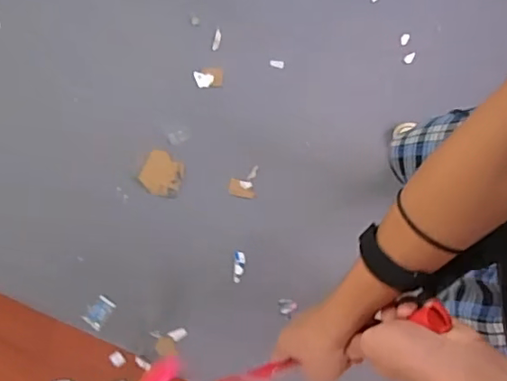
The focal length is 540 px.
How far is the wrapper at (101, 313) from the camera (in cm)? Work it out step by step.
Opposite edges: (108, 297), (88, 325)
Real size ≈ 9.2 cm
Apparent size = √((108 − 88)² + (325 − 297)²) = 34 px
Distance = focal length × real size ÷ apparent size = 540 × 9.2 ÷ 34 = 146.1 cm
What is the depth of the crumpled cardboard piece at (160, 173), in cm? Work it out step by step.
Opposite edges: (171, 155), (151, 194)
Real size ≈ 12.1 cm
Apparent size = √((171 − 151)² + (194 − 155)²) = 44 px
Distance = focal length × real size ÷ apparent size = 540 × 12.1 ÷ 44 = 148.5 cm
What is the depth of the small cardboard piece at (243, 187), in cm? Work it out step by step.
Opposite edges: (228, 187), (255, 192)
Real size ≈ 7.6 cm
Apparent size = √((255 − 228)² + (192 − 187)²) = 27 px
Distance = focal length × real size ÷ apparent size = 540 × 7.6 ÷ 27 = 152.0 cm
